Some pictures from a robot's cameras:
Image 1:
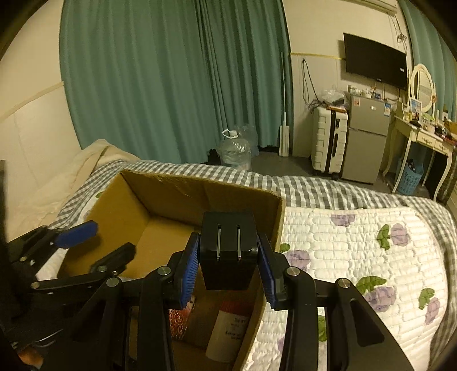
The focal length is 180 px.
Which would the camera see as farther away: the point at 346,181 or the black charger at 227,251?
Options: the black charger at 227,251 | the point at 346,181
the point at 346,181
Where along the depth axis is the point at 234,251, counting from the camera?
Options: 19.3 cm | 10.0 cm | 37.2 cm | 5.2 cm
10.0 cm
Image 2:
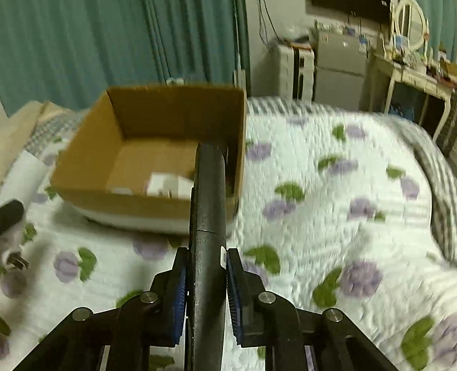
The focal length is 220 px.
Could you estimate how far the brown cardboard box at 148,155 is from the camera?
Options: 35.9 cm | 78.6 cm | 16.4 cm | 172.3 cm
35.9 cm
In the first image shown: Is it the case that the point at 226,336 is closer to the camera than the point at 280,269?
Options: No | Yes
No
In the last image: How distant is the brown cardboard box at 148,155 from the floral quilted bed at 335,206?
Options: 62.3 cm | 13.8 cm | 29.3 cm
29.3 cm
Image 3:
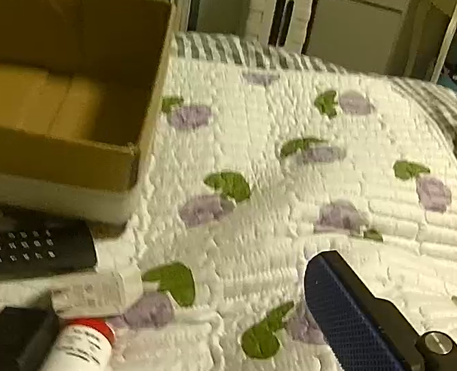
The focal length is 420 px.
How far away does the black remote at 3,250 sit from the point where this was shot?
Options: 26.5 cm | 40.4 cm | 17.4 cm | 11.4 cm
26.5 cm
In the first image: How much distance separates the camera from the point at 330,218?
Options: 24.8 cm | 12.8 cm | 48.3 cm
24.8 cm
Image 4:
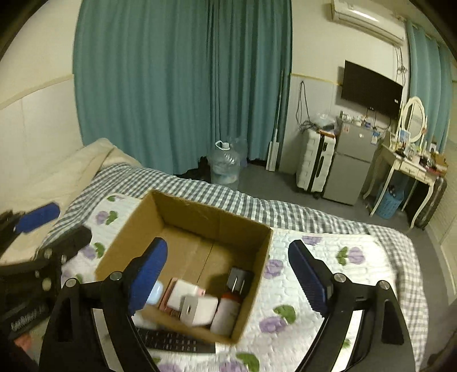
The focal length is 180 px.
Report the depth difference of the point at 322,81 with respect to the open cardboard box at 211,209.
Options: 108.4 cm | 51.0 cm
108.4 cm
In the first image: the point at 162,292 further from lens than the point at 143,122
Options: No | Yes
No
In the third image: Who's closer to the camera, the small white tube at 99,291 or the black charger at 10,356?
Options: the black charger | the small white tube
the black charger
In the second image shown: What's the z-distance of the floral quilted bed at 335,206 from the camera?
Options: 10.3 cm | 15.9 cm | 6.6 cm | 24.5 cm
24.5 cm
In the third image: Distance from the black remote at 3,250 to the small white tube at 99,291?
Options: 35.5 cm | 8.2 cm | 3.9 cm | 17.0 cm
8.2 cm
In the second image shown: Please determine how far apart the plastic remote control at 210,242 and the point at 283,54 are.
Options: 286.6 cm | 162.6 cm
162.6 cm
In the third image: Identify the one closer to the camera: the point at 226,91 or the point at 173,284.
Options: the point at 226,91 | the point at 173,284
the point at 173,284
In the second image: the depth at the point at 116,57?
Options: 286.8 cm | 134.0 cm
134.0 cm
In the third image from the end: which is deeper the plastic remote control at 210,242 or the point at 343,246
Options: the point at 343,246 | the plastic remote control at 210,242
the point at 343,246
